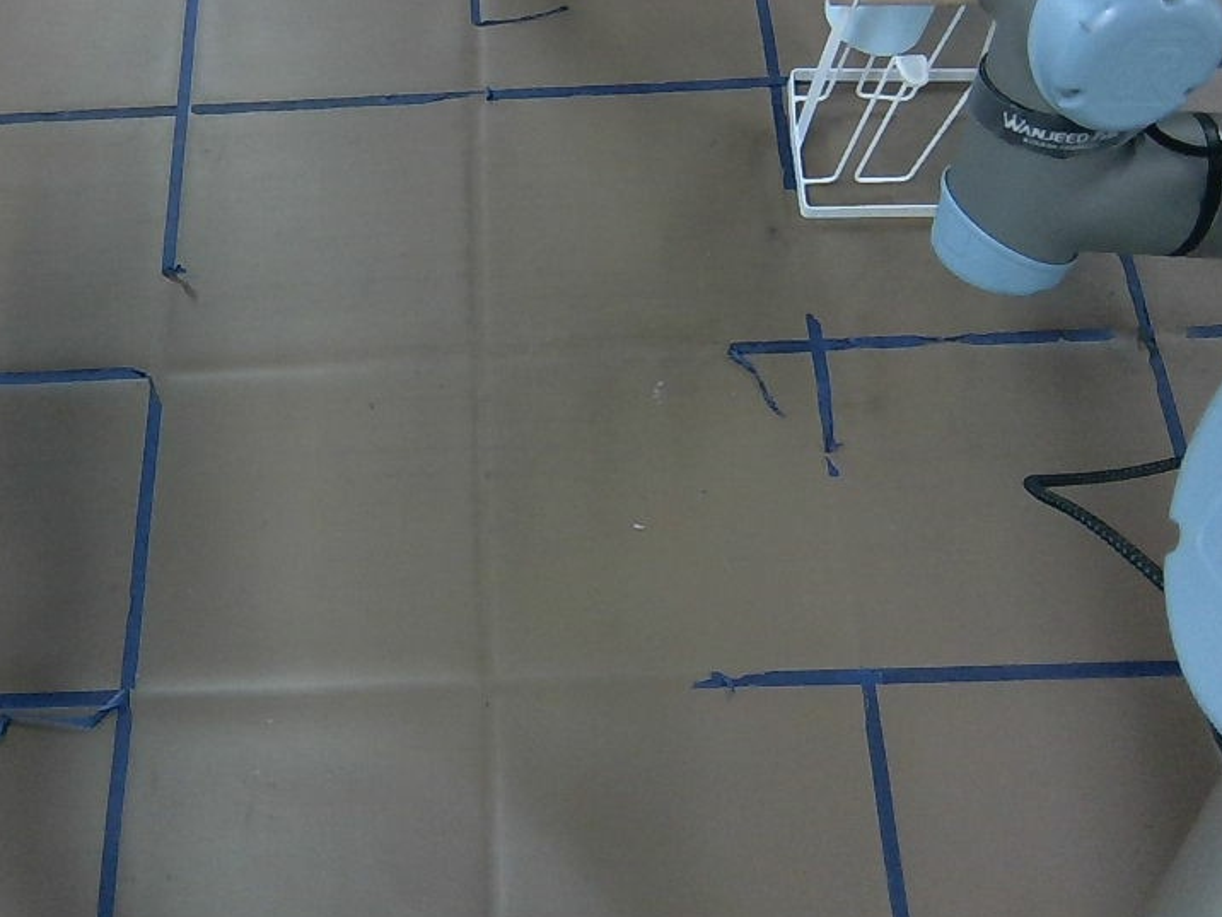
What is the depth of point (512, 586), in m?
0.81
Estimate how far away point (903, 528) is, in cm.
81.8
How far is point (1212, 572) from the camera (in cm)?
29.6
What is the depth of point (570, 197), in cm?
94.1
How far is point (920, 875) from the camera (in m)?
0.73
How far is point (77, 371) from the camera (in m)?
0.90
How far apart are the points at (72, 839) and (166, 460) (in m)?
0.26
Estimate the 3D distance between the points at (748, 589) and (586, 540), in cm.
11.3
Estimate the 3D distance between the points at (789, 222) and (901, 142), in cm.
12.1
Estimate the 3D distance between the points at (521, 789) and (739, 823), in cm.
13.7
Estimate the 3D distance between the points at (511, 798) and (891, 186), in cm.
54.2
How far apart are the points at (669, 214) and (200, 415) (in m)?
0.39
